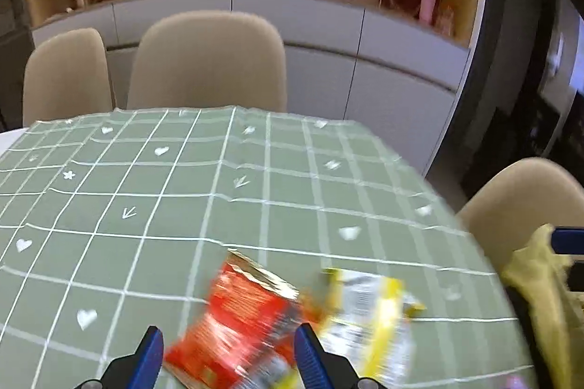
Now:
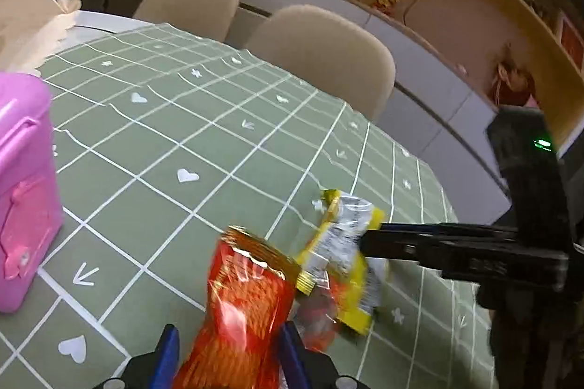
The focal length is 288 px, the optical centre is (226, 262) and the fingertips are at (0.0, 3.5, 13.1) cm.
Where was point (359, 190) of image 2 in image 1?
[271, 217]
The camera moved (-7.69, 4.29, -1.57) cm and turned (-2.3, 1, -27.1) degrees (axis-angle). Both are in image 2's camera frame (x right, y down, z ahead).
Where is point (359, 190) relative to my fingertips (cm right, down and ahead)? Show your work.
In image 1: (271, 217)
Lens distortion: too large to triangulate
Depth by eye ≈ 24.7 cm
Right of the camera ≈ 12.6 cm
Down from the camera ≈ -6.8 cm
From the fingertips = (right, down, depth) - fingertips = (12.6, -6.8, 24.7) - (0.0, 3.5, 13.1) = (12.6, -10.3, 11.6) cm
Is that point where the fingertips would close? no
